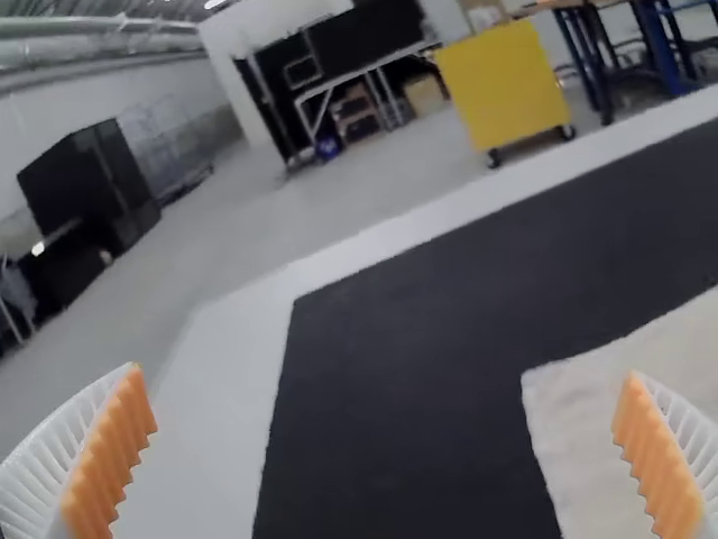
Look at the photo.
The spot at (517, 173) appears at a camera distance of 101 centimetres.
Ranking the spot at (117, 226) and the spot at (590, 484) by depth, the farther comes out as the spot at (117, 226).
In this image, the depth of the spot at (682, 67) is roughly 400 centimetres.
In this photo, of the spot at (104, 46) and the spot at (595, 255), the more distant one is the spot at (104, 46).
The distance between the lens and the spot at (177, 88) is 775 centimetres.
